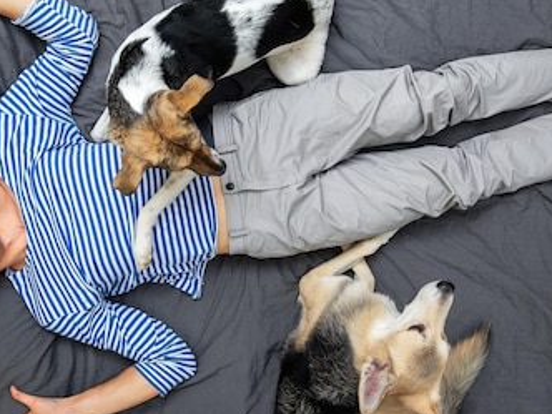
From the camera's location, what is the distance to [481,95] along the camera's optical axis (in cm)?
255

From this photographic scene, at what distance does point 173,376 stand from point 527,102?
5.01 feet

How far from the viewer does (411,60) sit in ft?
8.75

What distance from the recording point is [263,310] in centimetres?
269

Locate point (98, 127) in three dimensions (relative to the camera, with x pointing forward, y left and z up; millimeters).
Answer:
(2495, 594, 268)

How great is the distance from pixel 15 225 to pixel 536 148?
1.77 m

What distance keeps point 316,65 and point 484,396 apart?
131 cm

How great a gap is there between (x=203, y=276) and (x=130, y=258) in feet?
1.01

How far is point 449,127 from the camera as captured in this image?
2698 millimetres

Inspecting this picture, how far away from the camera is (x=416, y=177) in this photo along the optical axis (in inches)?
97.9

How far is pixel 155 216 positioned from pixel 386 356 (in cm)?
86

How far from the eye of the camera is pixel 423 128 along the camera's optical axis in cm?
254

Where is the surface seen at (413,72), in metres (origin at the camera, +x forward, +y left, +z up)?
(2.60, -0.47, 0.46)

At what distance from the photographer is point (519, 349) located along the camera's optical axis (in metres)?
2.73

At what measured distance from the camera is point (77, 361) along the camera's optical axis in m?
2.65

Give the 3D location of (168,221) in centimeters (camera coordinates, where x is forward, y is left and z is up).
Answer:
(248, 36, -5)

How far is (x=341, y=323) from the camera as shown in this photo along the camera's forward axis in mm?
2482

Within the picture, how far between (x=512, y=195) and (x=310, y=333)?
87 cm
